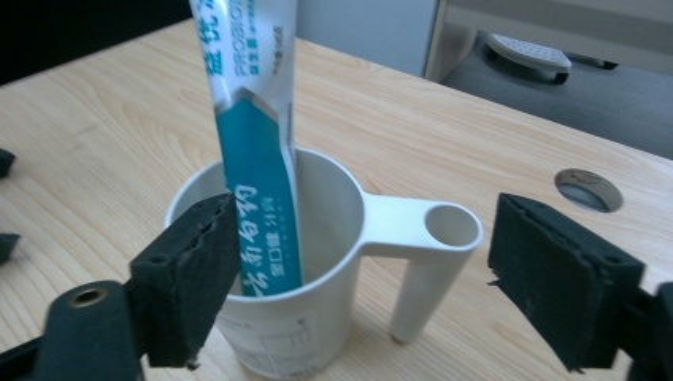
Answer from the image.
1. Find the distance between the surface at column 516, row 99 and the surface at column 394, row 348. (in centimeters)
159.8 centimeters.
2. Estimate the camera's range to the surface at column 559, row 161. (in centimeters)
30.4 centimeters.
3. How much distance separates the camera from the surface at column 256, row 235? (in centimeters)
13.0 centimeters.
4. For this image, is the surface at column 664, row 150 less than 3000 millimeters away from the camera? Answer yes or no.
Yes.
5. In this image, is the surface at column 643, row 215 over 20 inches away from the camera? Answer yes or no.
No.
